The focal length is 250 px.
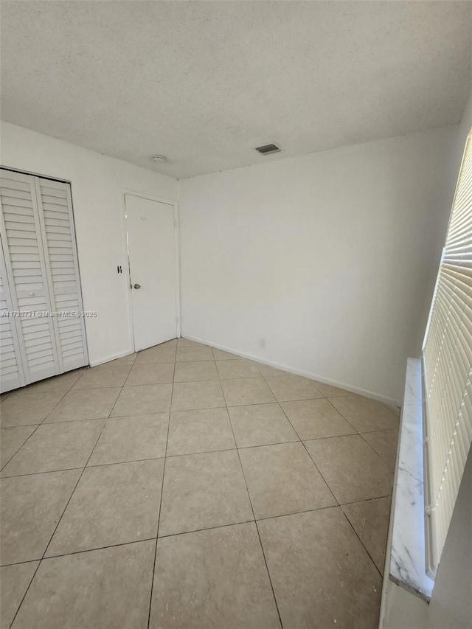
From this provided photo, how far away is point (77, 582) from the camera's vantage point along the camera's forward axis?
1060 mm

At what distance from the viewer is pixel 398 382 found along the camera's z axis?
2.29 meters

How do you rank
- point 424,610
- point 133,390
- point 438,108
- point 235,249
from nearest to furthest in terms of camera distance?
point 424,610 < point 438,108 < point 133,390 < point 235,249

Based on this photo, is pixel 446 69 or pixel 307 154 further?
pixel 307 154

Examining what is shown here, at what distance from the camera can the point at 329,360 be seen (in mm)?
2646

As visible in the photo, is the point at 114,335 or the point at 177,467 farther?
the point at 114,335

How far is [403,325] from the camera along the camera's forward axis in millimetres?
2186

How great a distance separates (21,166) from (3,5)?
1381 mm

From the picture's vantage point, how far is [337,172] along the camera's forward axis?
2299mm

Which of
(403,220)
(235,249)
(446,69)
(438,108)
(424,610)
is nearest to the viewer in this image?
(424,610)

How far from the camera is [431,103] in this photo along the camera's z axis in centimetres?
158

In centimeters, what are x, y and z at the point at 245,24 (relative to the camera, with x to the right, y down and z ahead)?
(4, -128, 110)

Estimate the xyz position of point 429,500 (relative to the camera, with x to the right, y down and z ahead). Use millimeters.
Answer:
(610, 585, 785)

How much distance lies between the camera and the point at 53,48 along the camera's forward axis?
1.27m

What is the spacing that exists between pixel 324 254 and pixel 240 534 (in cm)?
227

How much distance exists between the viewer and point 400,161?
2.01m

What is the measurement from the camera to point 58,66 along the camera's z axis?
139 centimetres

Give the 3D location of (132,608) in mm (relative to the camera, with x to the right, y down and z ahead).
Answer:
(-412, 1170, 991)

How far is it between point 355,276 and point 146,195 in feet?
8.61

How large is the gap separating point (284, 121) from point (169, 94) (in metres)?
0.83

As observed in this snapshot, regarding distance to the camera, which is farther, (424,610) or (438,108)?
(438,108)

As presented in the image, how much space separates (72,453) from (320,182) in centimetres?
302

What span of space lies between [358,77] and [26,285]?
9.68 ft
